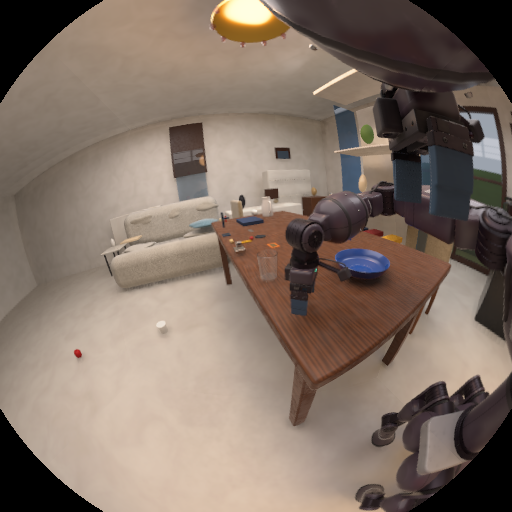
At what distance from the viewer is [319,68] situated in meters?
1.60

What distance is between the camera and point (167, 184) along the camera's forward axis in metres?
3.62

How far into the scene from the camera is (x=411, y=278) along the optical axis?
515 millimetres

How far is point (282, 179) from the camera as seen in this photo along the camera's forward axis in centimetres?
391.0

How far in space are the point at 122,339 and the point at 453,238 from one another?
2287 mm

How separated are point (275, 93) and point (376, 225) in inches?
128.53

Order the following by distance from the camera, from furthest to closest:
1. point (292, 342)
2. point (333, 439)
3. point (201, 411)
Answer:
point (201, 411) > point (333, 439) > point (292, 342)

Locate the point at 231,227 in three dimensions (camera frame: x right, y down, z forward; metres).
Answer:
(-0.225, -0.262, 1.624)

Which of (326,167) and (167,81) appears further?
(326,167)

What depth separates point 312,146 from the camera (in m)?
4.41

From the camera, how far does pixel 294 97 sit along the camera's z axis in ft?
9.10

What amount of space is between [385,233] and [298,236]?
74.02 inches

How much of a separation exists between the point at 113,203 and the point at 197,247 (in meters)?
2.99

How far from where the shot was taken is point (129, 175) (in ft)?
10.50

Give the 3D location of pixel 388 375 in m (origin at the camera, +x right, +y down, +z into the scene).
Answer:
(0.893, 0.805, 0.782)

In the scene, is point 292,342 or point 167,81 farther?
point 167,81

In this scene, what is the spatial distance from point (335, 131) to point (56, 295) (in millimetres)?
8144

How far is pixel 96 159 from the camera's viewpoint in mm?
2695

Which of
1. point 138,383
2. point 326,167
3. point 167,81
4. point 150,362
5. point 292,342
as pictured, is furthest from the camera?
point 326,167

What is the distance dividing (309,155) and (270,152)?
124.2 centimetres

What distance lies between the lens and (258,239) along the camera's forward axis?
1.17 metres

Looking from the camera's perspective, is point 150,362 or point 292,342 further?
point 150,362

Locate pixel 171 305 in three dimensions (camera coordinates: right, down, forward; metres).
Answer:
(-0.986, 0.578, 1.882)
